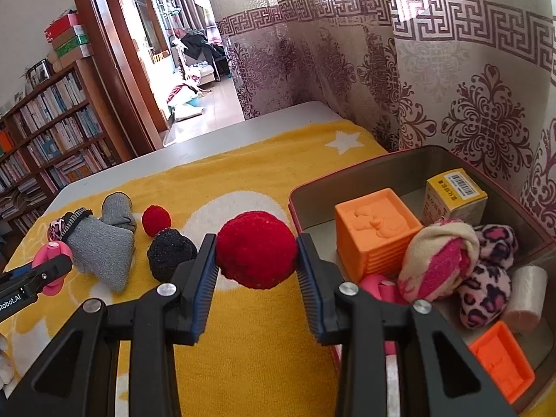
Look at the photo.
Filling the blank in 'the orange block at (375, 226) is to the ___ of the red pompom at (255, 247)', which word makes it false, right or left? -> left
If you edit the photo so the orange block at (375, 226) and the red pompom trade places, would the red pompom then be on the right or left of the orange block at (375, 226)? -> right
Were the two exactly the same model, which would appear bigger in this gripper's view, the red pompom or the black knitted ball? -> the red pompom
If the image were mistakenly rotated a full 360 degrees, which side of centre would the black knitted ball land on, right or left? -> left
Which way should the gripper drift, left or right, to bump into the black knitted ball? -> left
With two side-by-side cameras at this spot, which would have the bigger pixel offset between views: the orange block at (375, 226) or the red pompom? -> the red pompom
